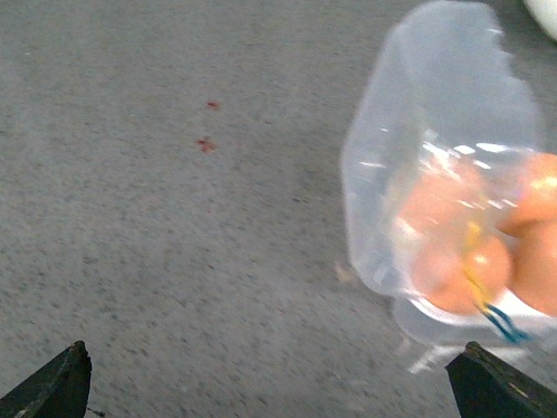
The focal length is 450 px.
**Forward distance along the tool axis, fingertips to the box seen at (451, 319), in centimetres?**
Around 9.1 centimetres to go.

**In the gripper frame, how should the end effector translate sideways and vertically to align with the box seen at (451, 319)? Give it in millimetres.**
Go 96 millimetres to the right and 57 millimetres down.

